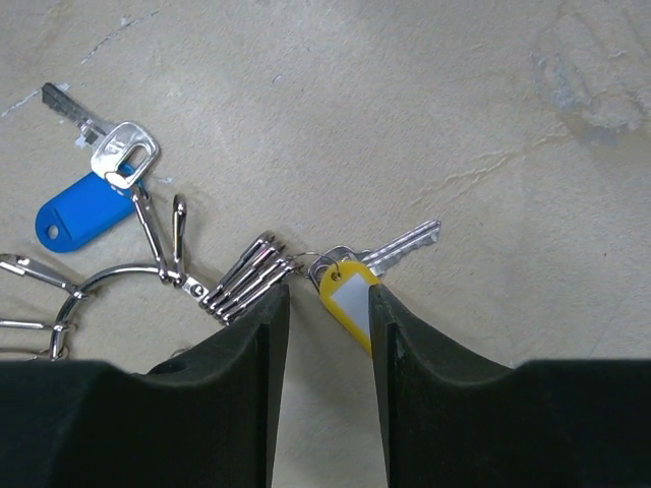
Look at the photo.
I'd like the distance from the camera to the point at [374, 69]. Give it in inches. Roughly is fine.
Looks like 6 inches.
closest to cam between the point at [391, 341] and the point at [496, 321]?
Pretty sure it's the point at [391, 341].
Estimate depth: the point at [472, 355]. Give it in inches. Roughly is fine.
Its depth is about 3 inches.
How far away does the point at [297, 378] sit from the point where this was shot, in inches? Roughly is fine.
Depth: 6 inches.
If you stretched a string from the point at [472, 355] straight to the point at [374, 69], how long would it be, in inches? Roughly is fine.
4 inches or so.
